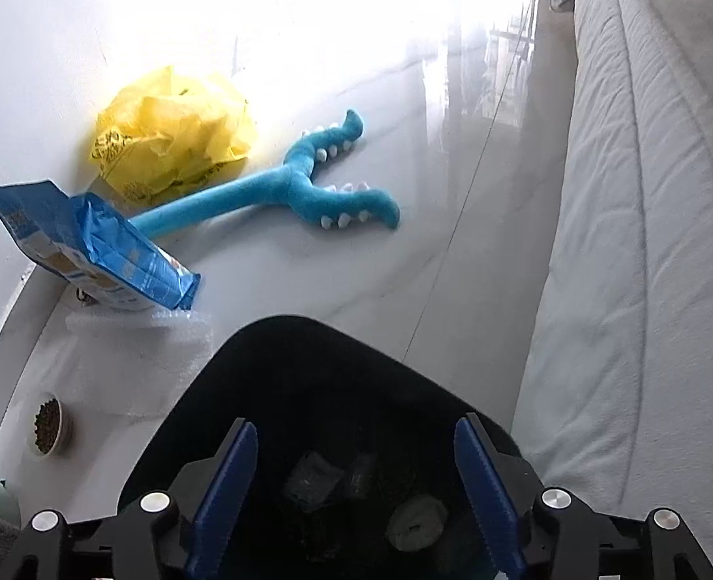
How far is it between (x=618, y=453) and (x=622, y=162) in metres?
0.177

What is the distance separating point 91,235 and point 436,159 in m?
0.570

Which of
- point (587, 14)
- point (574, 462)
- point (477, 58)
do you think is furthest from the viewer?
point (477, 58)

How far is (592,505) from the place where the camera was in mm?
116

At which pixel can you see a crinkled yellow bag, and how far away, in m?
(174, 137), 0.647 m

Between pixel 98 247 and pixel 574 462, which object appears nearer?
pixel 574 462

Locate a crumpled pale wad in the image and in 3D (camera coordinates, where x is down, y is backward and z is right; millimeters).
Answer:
(417, 522), at (253, -383, 68)

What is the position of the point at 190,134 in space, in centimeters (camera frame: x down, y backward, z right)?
(-29.0, -65.4, -30.3)

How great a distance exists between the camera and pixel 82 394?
0.563 metres

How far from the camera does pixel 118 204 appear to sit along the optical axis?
0.698 metres

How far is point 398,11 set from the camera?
1.041 metres

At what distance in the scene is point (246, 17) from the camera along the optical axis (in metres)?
0.908

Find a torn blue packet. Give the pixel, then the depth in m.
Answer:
(94, 249), 0.411 m

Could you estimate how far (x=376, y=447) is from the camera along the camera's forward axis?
44.4 cm

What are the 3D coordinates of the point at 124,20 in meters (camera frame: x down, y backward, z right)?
(-0.578, -0.596, -0.482)

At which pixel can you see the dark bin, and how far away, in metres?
[290,347], 0.262 metres

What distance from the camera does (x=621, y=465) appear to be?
4.45 inches

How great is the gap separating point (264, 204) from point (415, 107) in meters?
0.375

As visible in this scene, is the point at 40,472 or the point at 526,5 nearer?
the point at 40,472

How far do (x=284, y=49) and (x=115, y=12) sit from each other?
0.525 meters

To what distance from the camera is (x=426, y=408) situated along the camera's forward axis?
0.736 ft
